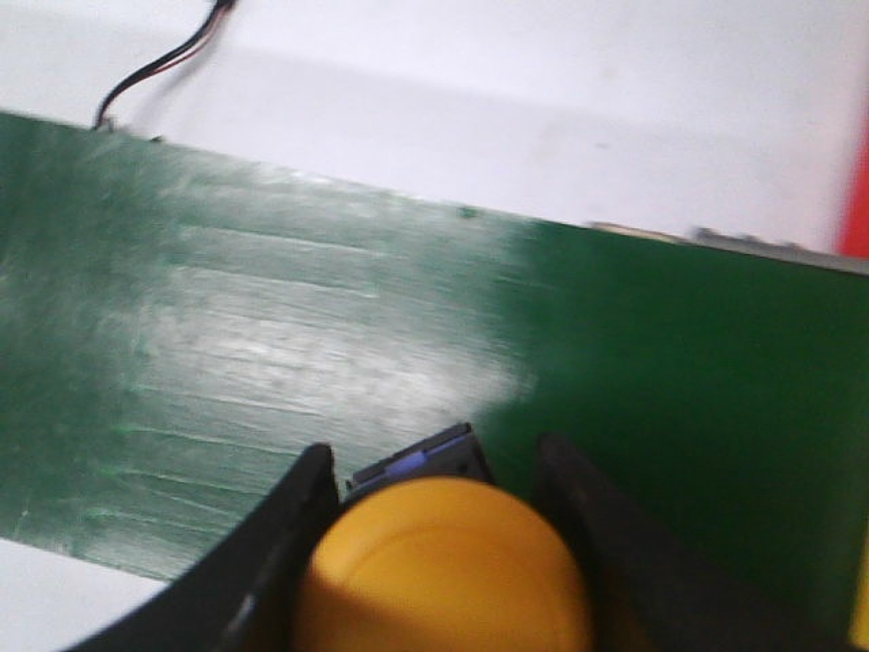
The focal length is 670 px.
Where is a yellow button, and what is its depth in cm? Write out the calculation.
Pixel: (441, 564)
Opposite edges: (311, 565), (576, 565)
Span in pixels = 576 - 311 = 265 px
Actual span: about 3.3 cm
Depth = focal length * actual span / span in pixels = 670 * 3.3 / 265 = 8.3 cm
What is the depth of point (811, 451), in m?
0.209
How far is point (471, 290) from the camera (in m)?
0.226
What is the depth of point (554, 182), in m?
0.302
